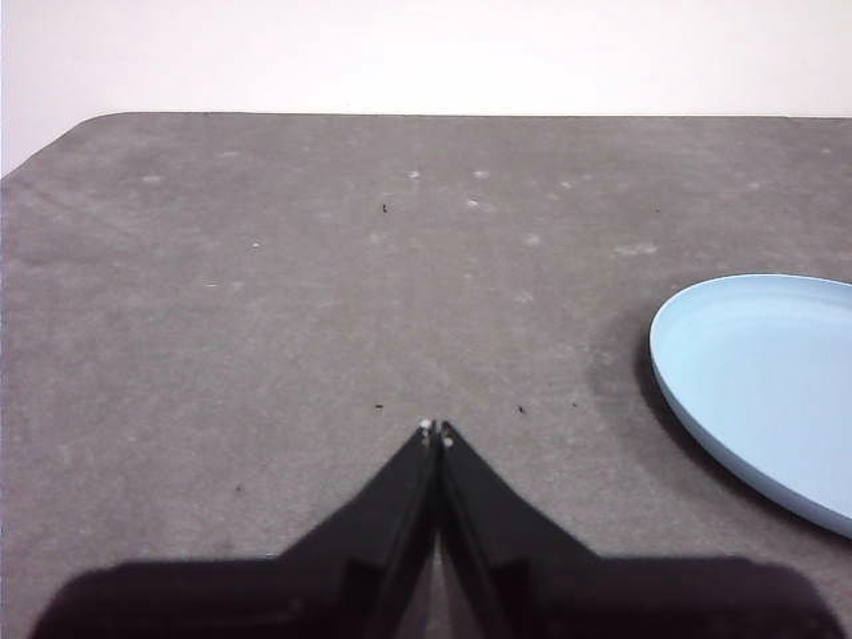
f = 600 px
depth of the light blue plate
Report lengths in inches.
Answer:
13.3 inches
